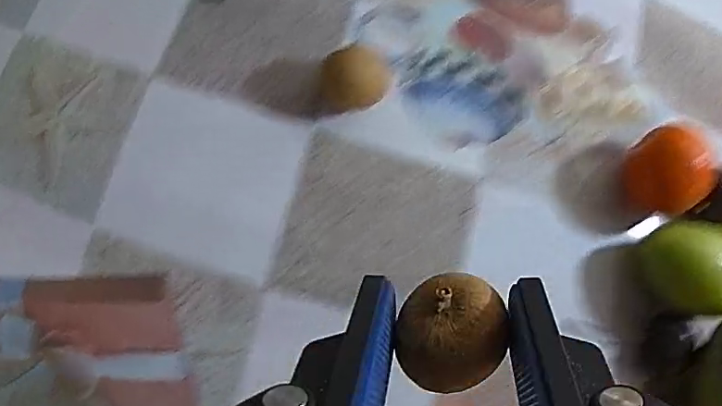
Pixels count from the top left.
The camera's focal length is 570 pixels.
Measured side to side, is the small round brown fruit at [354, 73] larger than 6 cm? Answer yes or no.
No
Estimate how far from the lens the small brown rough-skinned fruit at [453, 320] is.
11.2 cm
